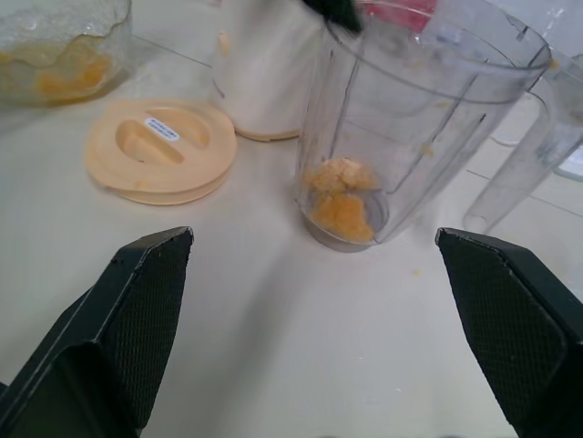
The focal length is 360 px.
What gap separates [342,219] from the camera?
0.891 feet

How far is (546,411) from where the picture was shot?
0.199 feet

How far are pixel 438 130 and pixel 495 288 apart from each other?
13.3 cm

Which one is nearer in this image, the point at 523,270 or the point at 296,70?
the point at 523,270

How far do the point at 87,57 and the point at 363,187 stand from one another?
0.29 m

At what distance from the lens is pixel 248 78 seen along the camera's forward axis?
0.33m

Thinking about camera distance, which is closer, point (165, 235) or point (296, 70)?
point (165, 235)

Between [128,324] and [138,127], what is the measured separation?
294 millimetres

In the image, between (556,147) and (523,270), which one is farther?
(556,147)

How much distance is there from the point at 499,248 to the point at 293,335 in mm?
192

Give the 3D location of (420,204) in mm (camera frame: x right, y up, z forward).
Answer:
(93, 9, 251)

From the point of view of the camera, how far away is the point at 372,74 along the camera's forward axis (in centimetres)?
17.5

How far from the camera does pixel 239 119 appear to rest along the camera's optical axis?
14.25 inches

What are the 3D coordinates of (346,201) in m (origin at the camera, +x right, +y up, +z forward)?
(0.042, 0.012, 0.256)

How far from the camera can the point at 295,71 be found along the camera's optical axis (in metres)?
0.33

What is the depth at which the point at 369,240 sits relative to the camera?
28.3 cm

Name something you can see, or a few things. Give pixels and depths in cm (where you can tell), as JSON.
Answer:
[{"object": "orange segments", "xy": [340, 198], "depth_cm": 25.7}, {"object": "crinkled clear bowl", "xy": [55, 45]}]

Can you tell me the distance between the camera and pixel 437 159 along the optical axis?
20.5cm
